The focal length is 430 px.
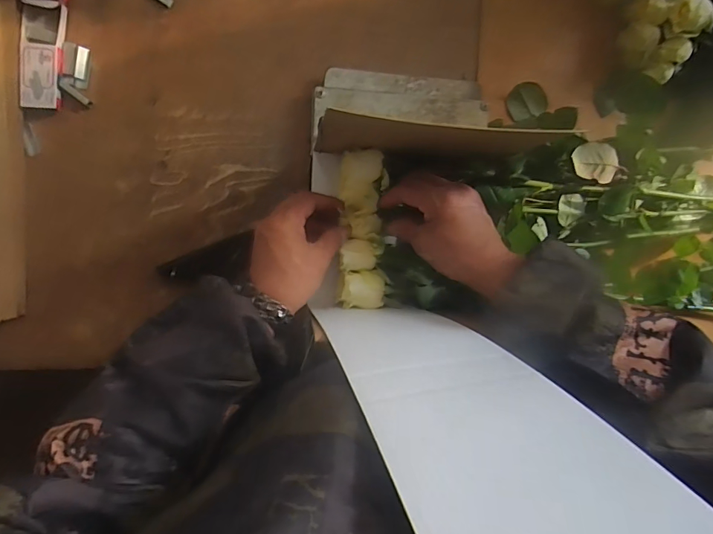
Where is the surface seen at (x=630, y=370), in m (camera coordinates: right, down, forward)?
(0.200, 0.075, 0.312)

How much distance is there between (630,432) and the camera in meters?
0.292

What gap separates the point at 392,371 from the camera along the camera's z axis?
288 mm

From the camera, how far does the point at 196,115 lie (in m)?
0.509

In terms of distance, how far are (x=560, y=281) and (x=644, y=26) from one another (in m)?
0.385

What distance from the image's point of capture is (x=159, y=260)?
51.0cm

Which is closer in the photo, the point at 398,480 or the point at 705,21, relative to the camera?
the point at 398,480

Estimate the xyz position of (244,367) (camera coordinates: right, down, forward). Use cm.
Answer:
(-8.8, 7.9, 34.1)

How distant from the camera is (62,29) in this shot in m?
0.472

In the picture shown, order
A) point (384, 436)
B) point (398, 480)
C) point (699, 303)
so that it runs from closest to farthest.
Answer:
point (398, 480), point (384, 436), point (699, 303)

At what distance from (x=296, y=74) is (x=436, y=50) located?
6.95 inches

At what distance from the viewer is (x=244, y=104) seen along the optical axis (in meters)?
0.512

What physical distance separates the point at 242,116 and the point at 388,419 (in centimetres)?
41.2

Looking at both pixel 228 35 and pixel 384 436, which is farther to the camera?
pixel 228 35

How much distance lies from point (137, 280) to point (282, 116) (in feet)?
0.849

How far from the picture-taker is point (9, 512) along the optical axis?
0.252 meters

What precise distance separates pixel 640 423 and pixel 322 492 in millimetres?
226

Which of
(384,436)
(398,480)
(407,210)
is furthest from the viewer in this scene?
(407,210)

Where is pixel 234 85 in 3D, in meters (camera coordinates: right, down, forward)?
(-0.146, -0.217, 0.509)

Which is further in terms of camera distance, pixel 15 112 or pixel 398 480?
pixel 15 112

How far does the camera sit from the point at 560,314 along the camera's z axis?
33.0 centimetres

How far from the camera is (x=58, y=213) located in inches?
19.19

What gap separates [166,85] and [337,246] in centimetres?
29.1
